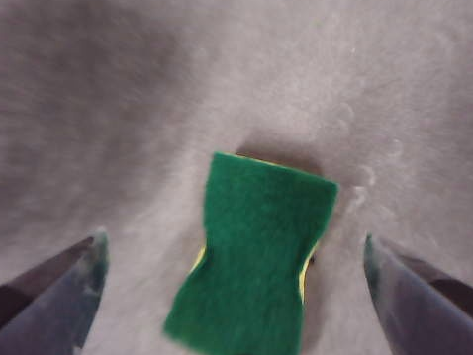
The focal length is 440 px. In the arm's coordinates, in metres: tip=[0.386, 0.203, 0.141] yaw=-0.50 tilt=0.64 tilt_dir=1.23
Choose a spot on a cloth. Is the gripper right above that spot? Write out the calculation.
Cloth: pixel (254, 263)
Going straight down, the gripper lands at: (256, 257)
Error right in the image ~ -0.001 m
Error up in the image ~ -0.003 m
Image right, in the arm's axes = (cos(yaw), sin(yaw)) = (cos(-0.50), sin(-0.50)) = (0.878, -0.479)
Image up, in the arm's axes = (-sin(yaw), cos(yaw)) = (0.479, 0.878)
Move = error right * image right + error up * image up = -0.001 * (0.878, -0.479) + (-0.003) * (0.479, 0.878) = (-0.002, -0.002) m
New position = tip + move = (0.386, 0.203) + (-0.002, -0.002) = (0.384, 0.201) m
Distance to move = sqrt((-0.002)**2 + (-0.002)**2) = 0.003 m
Lined up (within 0.02 m)? 0.003 < 0.02, so yes
